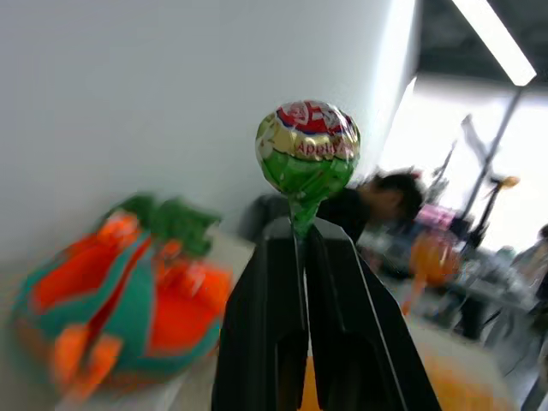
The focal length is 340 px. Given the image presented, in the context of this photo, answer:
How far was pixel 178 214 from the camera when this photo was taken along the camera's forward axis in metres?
0.71

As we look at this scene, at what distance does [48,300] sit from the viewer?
334mm

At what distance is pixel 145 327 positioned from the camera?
31.6cm

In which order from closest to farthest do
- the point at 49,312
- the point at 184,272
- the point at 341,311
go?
the point at 341,311, the point at 49,312, the point at 184,272

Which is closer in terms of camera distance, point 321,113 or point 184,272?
point 321,113

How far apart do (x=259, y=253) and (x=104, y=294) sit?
30.4 cm

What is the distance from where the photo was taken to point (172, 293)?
15.98 inches

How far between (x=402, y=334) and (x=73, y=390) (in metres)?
0.32

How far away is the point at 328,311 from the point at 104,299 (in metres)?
0.31

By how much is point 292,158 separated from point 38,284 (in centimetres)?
37.5

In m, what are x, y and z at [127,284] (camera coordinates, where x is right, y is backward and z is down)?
(-0.149, -0.343, 0.080)

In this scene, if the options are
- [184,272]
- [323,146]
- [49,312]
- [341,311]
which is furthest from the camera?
[184,272]

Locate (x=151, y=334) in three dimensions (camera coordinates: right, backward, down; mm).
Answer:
(-116, -319, 122)

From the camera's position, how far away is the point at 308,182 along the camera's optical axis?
0.286 feet

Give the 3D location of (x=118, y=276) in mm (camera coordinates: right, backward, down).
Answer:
(-160, -349, 74)

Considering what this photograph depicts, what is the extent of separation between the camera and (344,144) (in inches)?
3.49

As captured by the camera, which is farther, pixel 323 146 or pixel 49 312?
pixel 49 312

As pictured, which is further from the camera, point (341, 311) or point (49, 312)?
point (49, 312)

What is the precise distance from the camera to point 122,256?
388mm

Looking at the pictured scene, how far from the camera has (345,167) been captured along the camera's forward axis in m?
0.09

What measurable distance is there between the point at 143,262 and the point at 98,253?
62 mm

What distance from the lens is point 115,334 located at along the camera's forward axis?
0.30 meters
